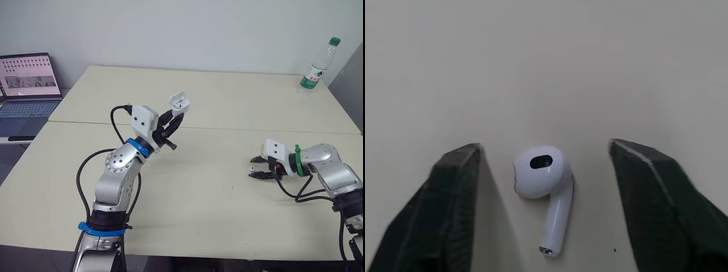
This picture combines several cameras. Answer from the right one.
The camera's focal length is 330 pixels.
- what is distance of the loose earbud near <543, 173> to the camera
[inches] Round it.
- 4 in
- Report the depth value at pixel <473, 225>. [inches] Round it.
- 4 in
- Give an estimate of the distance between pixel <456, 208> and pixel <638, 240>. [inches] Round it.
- 2 in
